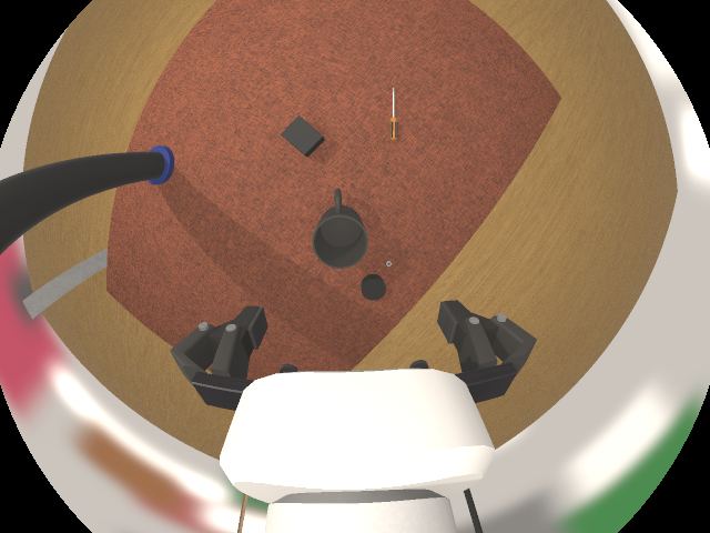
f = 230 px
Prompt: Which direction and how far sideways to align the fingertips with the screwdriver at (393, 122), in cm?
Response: Right 7.9 cm.

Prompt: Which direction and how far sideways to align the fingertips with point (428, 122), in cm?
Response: Right 15.2 cm.

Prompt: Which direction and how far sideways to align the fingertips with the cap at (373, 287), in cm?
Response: Right 4.8 cm.

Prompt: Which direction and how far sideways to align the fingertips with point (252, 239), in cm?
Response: Left 20.1 cm.

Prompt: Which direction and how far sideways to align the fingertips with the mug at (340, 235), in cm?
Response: Left 1.9 cm.

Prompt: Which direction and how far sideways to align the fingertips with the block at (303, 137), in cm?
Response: Left 7.6 cm.

